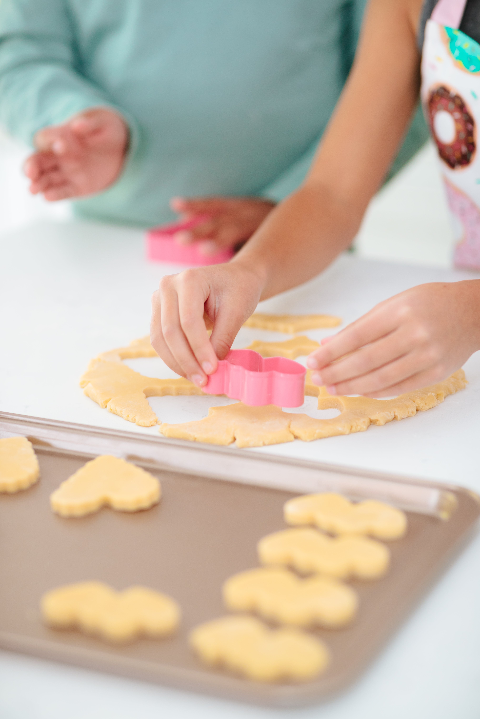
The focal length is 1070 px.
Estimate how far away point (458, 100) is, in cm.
95.7
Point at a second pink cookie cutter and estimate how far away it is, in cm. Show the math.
Pixel: (258, 379)
Opposite edges: (210, 374), (304, 385)
Size in the image = sqrt((304 - 210)^2 + (385 - 374)^2) = 95 px
Actual size ≈ 6.7 cm
Depth = focal length * actual size / size in the image = 1070 * 6.7 / 95 = 75.5 cm
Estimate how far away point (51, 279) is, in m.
1.046
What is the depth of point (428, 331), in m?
0.712
